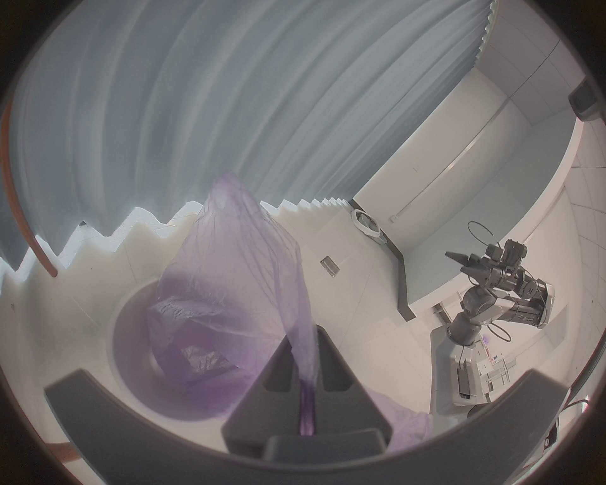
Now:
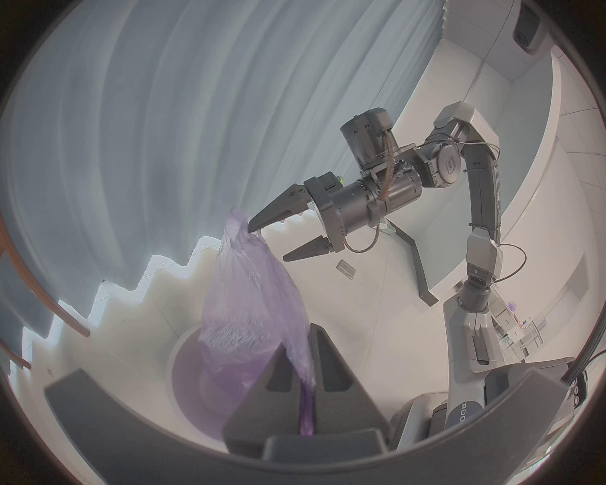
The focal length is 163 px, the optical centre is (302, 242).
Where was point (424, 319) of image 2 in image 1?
[399, 333]
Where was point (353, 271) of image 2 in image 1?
[336, 270]
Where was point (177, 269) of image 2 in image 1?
[157, 227]
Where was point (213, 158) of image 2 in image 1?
[219, 121]
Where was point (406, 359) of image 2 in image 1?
[374, 369]
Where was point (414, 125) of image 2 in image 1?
[426, 143]
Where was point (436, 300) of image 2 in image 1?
[413, 316]
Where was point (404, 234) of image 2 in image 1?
[394, 247]
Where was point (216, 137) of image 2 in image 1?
[227, 100]
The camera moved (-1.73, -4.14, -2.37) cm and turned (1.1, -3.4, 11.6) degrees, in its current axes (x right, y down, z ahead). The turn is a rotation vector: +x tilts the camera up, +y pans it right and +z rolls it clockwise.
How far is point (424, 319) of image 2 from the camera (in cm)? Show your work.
In image 1: (399, 333)
Lens distortion: too large to triangulate
Depth ≈ 88.6 cm
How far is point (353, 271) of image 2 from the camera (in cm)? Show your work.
In image 1: (336, 270)
Lens distortion: small
Corrected for the turn = (336, 270) rotated by (-1.1, 3.4, -11.6) degrees = (352, 265)
Parallax in y = 265 - 271 = -6 px, too small to triangulate
Depth ≈ 97.9 cm
